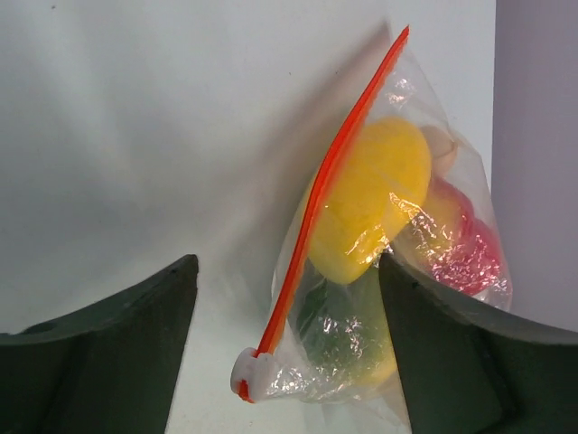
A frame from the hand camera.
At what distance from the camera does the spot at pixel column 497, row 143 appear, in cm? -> The depth is 54.7 centimeters.
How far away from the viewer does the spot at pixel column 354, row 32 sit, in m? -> 0.232 meters, roughly.
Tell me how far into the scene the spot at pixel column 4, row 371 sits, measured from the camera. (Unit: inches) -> Looks like 2.0 inches.
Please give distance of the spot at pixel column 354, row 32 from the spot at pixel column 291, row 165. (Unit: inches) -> Roughly 4.1 inches in a straight line.
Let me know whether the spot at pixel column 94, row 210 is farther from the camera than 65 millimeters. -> yes
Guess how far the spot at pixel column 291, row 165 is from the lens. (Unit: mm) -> It's about 207 millimeters away.
